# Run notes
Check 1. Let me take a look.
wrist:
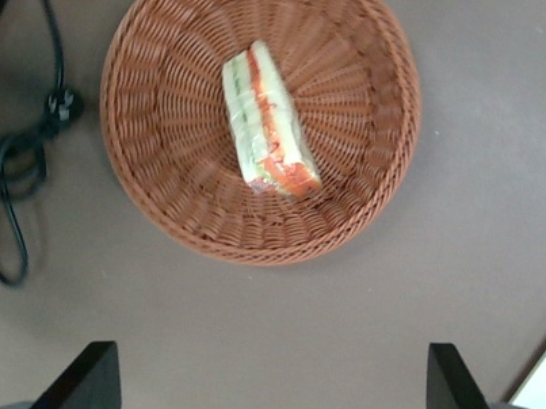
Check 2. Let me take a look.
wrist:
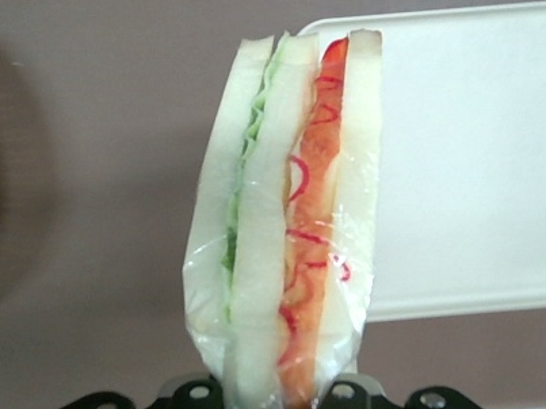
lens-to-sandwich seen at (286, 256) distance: 0.132 m
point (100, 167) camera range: 0.469 m
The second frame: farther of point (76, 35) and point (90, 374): point (90, 374)
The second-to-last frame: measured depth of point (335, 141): 0.513 m
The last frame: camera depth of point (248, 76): 0.180 m
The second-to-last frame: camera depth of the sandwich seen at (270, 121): 0.432 m
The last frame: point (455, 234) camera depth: 0.460 m
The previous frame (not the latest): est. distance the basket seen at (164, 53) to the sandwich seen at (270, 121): 0.153 m
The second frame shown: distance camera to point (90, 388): 0.521 m
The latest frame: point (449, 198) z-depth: 0.453 m
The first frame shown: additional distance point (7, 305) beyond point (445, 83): 0.096 m
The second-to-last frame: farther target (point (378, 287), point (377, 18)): point (378, 287)
